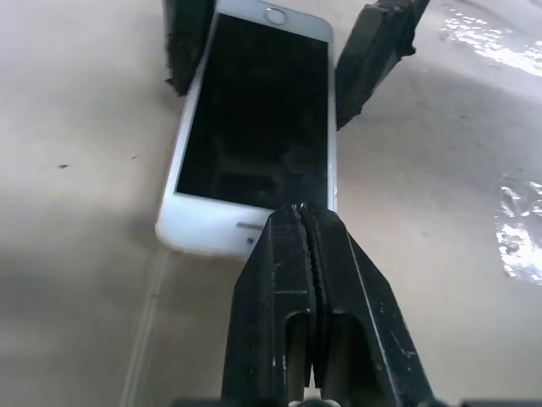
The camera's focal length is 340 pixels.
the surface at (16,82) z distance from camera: 0.124 m
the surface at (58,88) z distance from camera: 0.126 m
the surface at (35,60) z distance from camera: 0.131 m
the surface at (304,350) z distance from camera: 0.060 m
